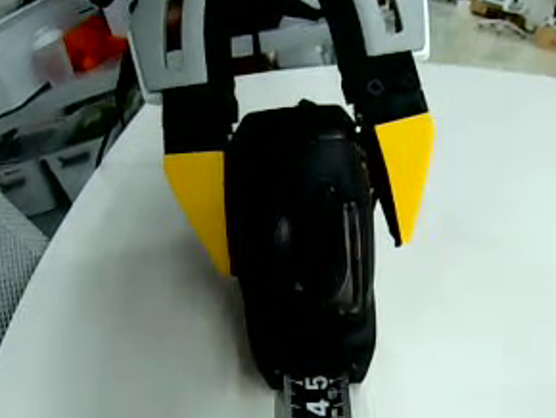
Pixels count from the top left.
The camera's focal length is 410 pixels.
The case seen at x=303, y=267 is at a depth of 117 mm.
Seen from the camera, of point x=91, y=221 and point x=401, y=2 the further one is point x=91, y=221.
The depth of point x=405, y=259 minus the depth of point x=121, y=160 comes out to -150 mm.
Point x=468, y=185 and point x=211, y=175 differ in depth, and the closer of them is point x=211, y=175.
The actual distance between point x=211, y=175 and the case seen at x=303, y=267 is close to 45 mm.
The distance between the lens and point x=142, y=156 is 342 mm.
